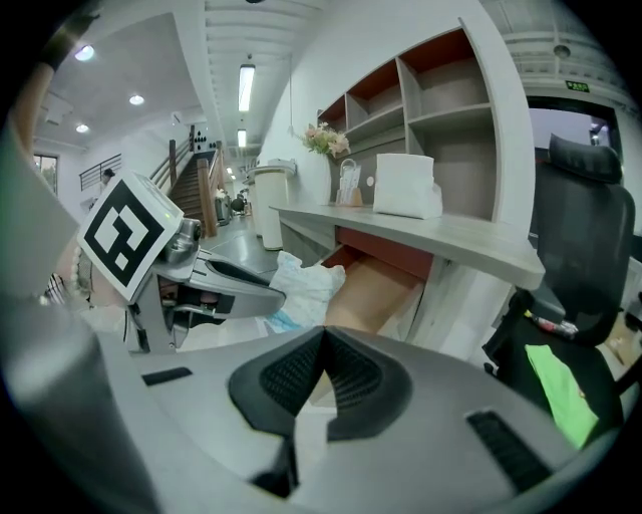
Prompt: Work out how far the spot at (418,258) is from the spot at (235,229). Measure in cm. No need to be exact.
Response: About 323 centimetres

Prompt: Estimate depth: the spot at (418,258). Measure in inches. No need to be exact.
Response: About 6 inches

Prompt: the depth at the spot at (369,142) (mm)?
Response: About 606 millimetres

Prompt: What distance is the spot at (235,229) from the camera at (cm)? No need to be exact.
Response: About 273 centimetres

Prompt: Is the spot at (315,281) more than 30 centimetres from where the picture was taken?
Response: No

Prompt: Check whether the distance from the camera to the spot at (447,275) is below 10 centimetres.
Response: No

